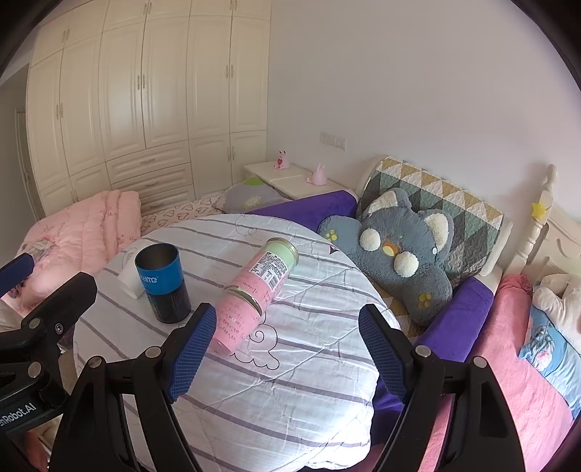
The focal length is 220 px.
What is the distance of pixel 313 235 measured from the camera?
1.650 feet

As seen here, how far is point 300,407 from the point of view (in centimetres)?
21.0

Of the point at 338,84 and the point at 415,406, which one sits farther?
the point at 338,84

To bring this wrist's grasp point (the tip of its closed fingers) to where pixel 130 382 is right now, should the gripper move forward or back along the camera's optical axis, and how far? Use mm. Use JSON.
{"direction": "back", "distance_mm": 73}

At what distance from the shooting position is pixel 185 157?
1748 mm

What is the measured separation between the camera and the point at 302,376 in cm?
24.5

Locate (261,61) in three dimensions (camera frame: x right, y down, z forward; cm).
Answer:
(-23.3, -176.9, 155.9)

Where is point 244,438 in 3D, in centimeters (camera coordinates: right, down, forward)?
(-4.5, 20.5, 17.5)

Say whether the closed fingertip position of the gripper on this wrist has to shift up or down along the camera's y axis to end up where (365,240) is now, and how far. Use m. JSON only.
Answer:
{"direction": "up", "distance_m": 0.067}

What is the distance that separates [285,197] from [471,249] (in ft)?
3.505

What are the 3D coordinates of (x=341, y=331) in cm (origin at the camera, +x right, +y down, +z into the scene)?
(7.9, 11.9, 30.1)

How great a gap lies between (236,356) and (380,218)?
0.767 m

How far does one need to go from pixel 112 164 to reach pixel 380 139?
6.668 ft

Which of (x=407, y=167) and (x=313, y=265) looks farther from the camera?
(x=407, y=167)

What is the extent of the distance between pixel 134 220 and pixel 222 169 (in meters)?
1.165

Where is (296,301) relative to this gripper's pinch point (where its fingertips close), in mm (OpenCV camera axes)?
(15, 47, 218)

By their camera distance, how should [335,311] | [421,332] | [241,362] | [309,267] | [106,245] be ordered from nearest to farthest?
[241,362] → [335,311] → [309,267] → [421,332] → [106,245]

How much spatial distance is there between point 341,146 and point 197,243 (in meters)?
1.215

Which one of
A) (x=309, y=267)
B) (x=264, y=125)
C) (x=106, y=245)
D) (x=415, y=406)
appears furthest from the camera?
(x=264, y=125)

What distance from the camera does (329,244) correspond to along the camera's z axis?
48.1 cm

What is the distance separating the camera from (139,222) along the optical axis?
3.447ft

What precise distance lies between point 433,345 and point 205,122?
2.132 meters

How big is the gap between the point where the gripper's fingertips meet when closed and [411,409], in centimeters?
9.2

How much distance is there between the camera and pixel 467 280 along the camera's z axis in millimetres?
591

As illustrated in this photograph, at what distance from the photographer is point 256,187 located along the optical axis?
1402mm

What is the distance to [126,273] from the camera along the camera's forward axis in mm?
307
